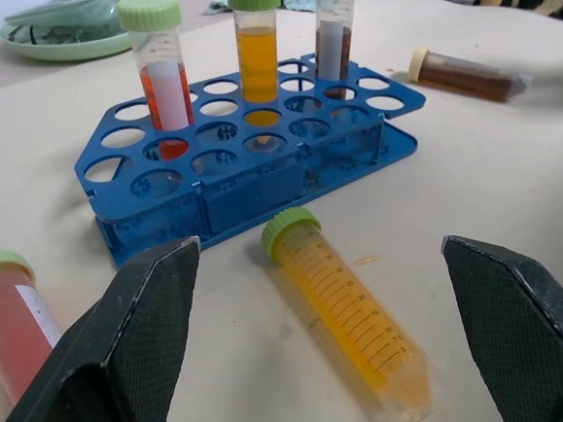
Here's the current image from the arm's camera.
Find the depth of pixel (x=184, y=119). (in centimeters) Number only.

24.8

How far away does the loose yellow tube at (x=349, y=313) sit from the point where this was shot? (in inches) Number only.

6.4

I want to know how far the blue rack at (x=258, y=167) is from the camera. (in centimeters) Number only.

21.7

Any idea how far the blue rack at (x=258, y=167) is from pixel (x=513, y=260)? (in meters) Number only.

0.159

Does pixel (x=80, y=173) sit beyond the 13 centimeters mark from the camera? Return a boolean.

True

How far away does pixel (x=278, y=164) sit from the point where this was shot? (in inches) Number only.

9.0

